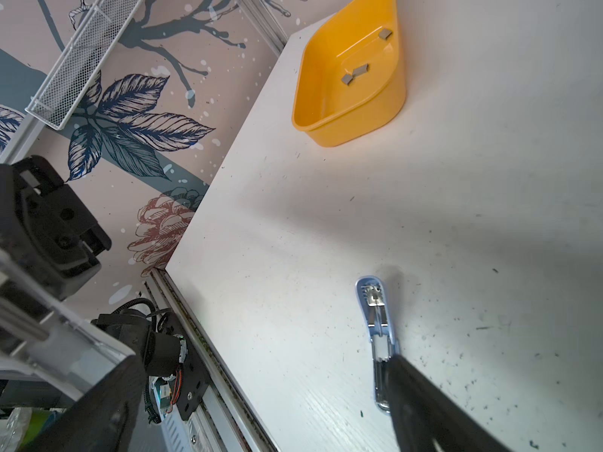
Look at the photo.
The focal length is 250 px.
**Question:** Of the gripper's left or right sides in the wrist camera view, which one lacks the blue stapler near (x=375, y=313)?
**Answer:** Left.

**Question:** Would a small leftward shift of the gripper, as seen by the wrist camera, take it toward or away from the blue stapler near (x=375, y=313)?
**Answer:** Away from.

